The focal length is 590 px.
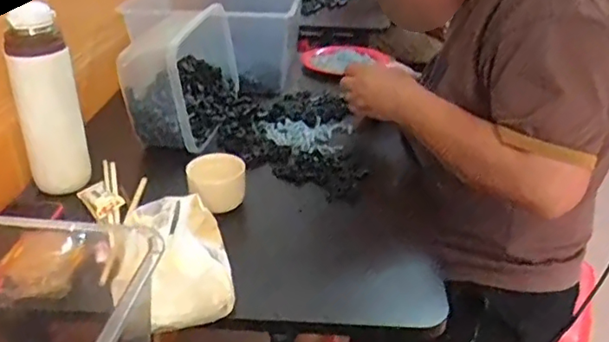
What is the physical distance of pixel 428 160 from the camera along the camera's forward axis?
2.586 feet

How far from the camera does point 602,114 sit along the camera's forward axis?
0.647m

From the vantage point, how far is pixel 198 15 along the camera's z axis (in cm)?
87.0

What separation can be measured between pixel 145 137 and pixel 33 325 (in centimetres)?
35.1

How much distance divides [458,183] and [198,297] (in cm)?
39.0

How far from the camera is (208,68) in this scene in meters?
0.966

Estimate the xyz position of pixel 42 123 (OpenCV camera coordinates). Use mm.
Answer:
(-301, -55, 679)

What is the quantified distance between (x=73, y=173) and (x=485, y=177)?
50.2 centimetres

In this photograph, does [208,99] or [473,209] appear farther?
[208,99]

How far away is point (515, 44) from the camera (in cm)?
67.2

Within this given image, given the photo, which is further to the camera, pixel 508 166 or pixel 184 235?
pixel 508 166

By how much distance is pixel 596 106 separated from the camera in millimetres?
640

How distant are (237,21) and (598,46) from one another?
604 millimetres

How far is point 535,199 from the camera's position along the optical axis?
2.250 feet

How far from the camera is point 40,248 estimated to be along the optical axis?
54.5cm

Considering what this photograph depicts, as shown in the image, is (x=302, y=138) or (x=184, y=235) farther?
(x=302, y=138)

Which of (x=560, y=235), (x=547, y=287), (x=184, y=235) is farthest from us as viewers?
(x=547, y=287)

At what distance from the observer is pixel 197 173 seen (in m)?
0.688

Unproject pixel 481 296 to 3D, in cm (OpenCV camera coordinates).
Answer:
(23.8, 17.0, 79.7)

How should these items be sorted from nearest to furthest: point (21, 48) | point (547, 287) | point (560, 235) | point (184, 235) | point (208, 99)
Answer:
1. point (184, 235)
2. point (21, 48)
3. point (560, 235)
4. point (547, 287)
5. point (208, 99)

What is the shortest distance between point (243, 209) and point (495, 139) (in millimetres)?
307

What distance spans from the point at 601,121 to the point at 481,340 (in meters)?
0.357

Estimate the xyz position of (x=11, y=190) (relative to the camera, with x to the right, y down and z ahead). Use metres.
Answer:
(-0.368, 0.024, 0.741)
